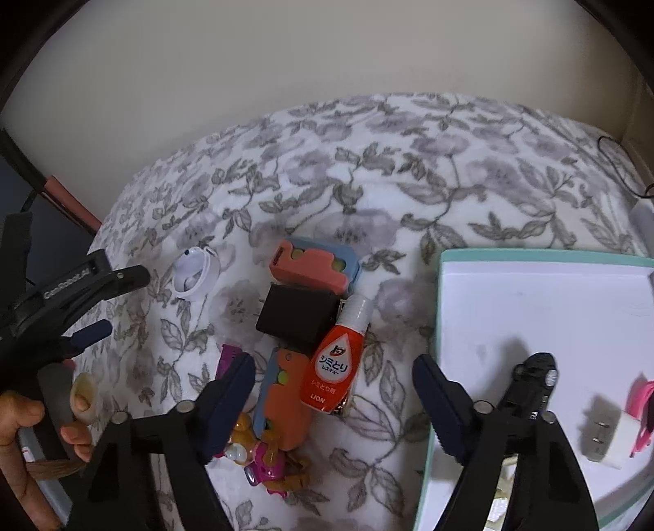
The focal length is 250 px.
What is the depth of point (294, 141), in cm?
31.2
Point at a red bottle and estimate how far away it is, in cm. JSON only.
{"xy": [337, 360], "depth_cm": 14.3}
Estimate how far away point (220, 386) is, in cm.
8.2
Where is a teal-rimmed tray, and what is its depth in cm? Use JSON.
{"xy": [437, 327], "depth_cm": 13.5}
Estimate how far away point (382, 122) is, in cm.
27.8
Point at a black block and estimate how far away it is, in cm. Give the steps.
Position in the image: (296, 321)
Edge pixels: (287, 344), (308, 289)
Apparent size = √((308 − 287)² + (344 − 289)²) = 59 px
Physical size ≈ 4.1 cm
Depth = focal length × physical size ÷ apparent size = 250 × 4.1 ÷ 59 = 17.4 cm
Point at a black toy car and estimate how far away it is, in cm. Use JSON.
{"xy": [531, 384], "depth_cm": 10.4}
